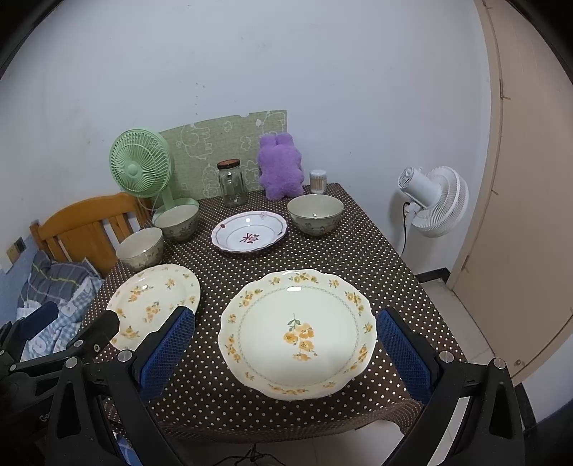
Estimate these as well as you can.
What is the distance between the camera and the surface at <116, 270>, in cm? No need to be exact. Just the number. 45
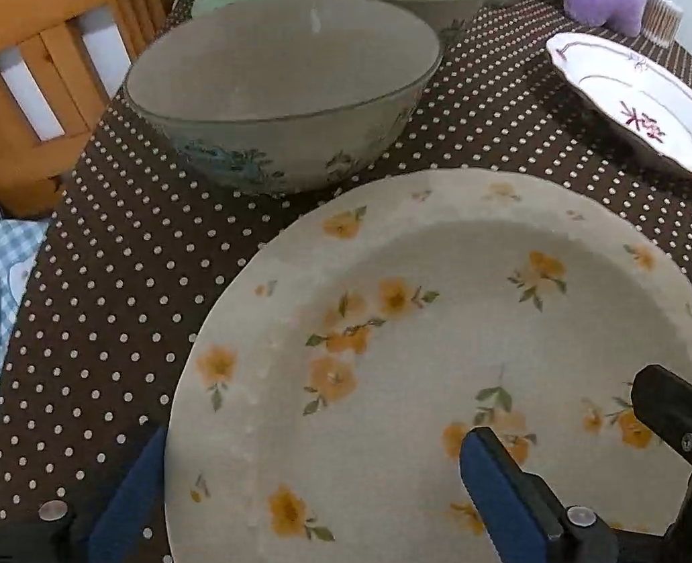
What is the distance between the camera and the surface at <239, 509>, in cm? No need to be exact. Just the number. 9
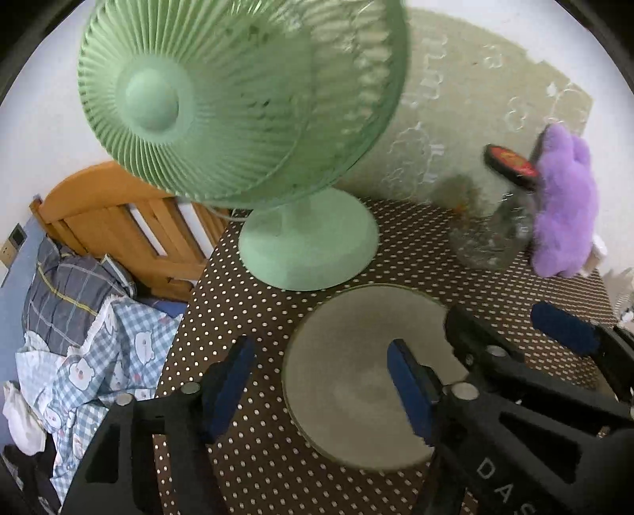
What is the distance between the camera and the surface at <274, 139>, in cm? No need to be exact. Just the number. 9
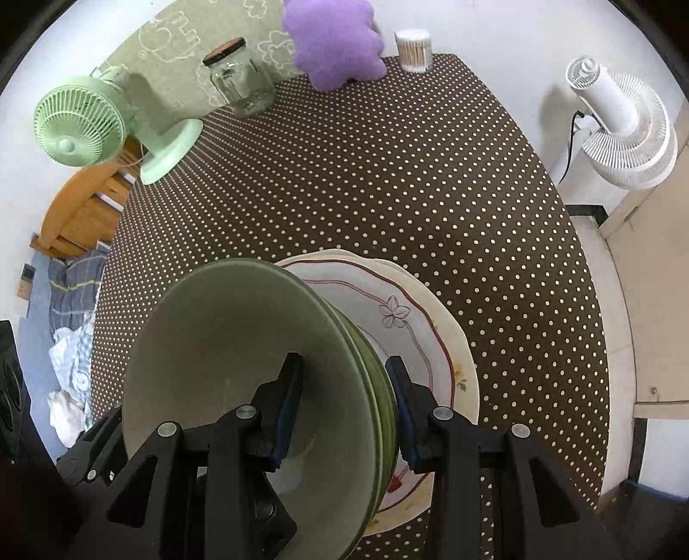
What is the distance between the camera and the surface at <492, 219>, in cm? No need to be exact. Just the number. 21
